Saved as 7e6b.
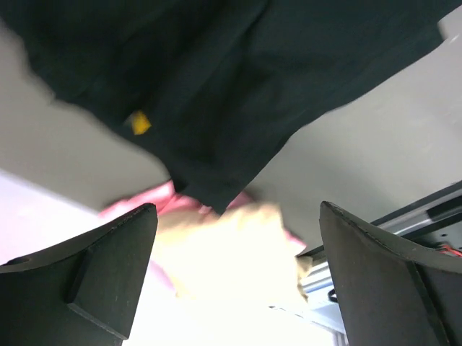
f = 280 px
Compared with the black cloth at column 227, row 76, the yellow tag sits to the left in the photo.
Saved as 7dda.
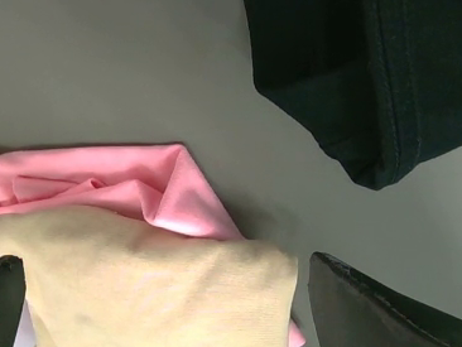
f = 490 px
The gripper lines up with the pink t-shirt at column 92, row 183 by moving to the left.
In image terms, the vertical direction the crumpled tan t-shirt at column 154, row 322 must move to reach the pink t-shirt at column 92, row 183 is up.
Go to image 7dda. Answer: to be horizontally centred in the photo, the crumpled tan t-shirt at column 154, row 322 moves right.
